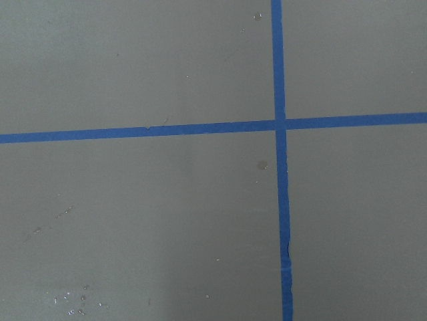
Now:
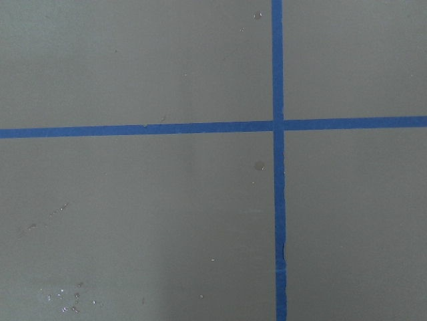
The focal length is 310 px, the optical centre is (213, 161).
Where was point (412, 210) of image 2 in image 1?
[415, 206]
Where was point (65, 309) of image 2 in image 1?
[71, 312]
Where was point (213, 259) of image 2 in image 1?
[218, 259]
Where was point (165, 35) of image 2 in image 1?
[166, 37]
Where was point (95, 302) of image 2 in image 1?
[101, 304]
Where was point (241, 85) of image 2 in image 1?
[242, 85]
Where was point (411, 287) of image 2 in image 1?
[417, 283]
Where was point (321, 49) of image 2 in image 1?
[321, 48]
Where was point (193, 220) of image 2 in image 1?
[197, 220]
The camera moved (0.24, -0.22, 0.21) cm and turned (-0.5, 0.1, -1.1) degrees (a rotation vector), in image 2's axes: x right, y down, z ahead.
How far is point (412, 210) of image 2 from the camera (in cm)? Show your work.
Same point in image 1: (415, 206)
Lens distortion: small
With the camera's turn undone = (415, 206) rotated by (0.5, -0.1, 1.1) degrees = (413, 207)
Shift in y = 207 − 210 = -3 px, too small to triangulate
Estimated depth ≈ 28.0 cm
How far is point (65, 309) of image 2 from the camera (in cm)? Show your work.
Same point in image 1: (71, 312)
Lens distortion: small
With the camera's turn undone = (71, 312) rotated by (0.5, -0.1, 1.1) degrees = (68, 306)
Shift in x = 68 − 65 = 3 px, too small to triangulate
Estimated depth ≈ 32.4 cm
